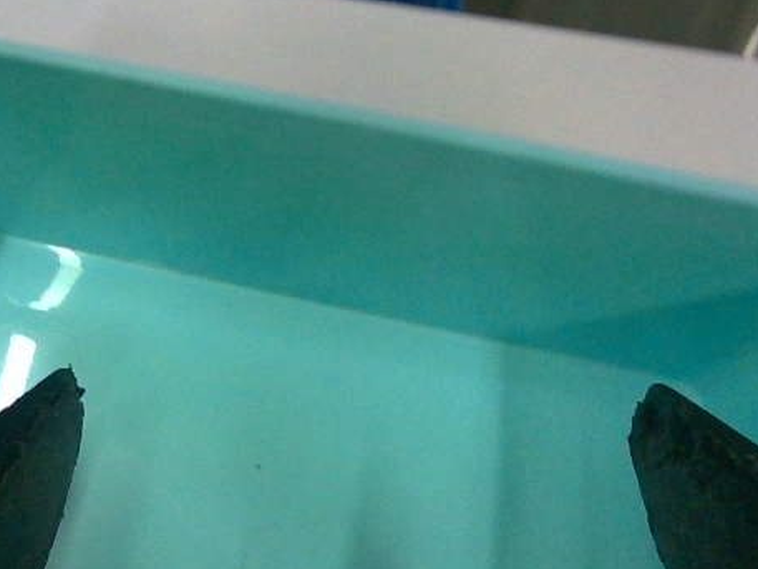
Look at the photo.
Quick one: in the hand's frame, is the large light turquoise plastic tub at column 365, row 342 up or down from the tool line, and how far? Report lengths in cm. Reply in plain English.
The up/down move of the end effector in its own frame that lines it up with the large light turquoise plastic tub at column 365, row 342 is 7.7 cm down.
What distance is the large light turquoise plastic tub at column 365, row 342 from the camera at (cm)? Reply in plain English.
The camera depth at the large light turquoise plastic tub at column 365, row 342 is 23.7 cm.
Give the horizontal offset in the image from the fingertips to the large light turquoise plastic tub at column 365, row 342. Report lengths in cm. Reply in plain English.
Taken left-right from the claw, the large light turquoise plastic tub at column 365, row 342 is located 1.3 cm to the right.
